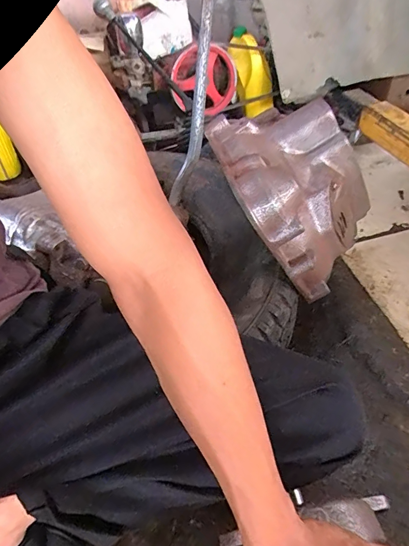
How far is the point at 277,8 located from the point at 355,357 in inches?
36.45

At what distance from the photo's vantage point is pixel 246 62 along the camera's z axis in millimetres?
1160

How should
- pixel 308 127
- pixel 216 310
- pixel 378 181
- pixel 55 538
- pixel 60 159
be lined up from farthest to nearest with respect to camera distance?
pixel 378 181 > pixel 308 127 > pixel 55 538 > pixel 216 310 > pixel 60 159

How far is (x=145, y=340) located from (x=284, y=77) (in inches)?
40.86

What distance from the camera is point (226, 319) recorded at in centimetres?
27.5

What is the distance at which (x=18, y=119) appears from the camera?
219mm

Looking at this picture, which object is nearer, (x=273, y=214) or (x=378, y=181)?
(x=273, y=214)

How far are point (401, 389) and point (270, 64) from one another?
0.94 m

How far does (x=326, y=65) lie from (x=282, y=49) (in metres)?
0.14

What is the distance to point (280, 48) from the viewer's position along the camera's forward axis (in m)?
1.08

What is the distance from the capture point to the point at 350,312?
2.418 feet

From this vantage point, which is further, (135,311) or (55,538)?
(55,538)

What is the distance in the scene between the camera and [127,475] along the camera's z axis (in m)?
0.38

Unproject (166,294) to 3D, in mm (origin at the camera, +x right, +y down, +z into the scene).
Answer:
(-25, 14, 251)

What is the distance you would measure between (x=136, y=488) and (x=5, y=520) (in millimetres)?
153

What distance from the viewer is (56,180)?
0.754ft

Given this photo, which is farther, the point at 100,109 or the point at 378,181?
the point at 378,181

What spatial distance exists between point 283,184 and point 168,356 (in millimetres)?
335

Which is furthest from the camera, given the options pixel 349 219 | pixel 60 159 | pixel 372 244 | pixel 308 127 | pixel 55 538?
pixel 372 244

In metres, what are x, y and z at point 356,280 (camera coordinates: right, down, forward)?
(0.328, 0.015, 0.833)

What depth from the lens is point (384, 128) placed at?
98.3cm

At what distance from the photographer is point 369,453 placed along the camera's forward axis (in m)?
0.58

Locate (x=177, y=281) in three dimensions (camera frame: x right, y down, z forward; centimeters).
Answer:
(-1.8, 0.6, 25.4)
